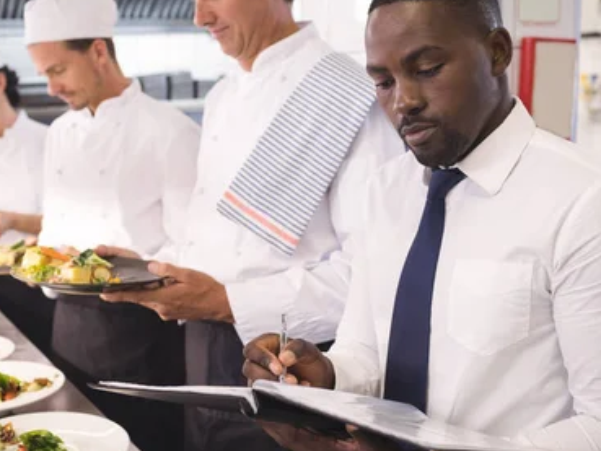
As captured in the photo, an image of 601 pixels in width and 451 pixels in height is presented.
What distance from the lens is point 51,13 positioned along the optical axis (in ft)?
10.8

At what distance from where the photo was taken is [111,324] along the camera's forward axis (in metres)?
3.07

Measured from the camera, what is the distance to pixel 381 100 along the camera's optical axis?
1488 millimetres

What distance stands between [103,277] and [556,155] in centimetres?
132

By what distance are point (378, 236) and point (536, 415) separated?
0.42 meters

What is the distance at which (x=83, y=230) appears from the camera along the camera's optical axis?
329 cm

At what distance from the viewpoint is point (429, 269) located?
152 cm

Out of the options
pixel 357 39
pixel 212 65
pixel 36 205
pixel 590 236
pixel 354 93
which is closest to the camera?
pixel 590 236

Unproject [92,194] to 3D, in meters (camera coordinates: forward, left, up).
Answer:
(3.27, 0.77, 0.11)

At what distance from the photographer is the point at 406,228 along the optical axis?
1.61m

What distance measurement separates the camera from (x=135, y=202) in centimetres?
316

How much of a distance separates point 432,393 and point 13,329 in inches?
67.2

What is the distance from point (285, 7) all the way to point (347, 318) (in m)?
1.04

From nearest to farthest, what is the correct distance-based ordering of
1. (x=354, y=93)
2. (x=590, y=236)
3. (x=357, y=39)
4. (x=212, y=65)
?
(x=590, y=236), (x=354, y=93), (x=357, y=39), (x=212, y=65)

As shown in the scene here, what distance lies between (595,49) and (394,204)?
16.4 ft

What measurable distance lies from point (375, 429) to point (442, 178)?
1.83 ft

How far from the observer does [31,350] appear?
2547 millimetres

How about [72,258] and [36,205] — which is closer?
[72,258]

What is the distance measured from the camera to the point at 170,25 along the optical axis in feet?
18.6

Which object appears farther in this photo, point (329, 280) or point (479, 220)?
point (329, 280)

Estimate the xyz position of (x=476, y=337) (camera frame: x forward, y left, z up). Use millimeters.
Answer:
(1441, -280, -180)

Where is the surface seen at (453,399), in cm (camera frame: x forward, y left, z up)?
(148, -25, -29)
